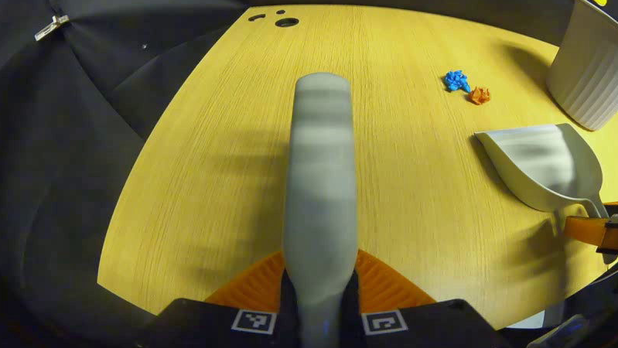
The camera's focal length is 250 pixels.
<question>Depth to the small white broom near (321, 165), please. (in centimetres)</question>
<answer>12.0 cm</answer>
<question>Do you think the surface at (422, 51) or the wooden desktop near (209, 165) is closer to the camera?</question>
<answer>the wooden desktop near (209, 165)</answer>
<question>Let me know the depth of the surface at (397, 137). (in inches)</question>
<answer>11.1 in</answer>
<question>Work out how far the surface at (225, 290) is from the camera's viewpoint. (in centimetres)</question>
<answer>9.8 cm</answer>
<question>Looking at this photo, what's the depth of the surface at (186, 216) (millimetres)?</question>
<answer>248 mm</answer>
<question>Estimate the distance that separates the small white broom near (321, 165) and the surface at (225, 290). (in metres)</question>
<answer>0.083 m</answer>
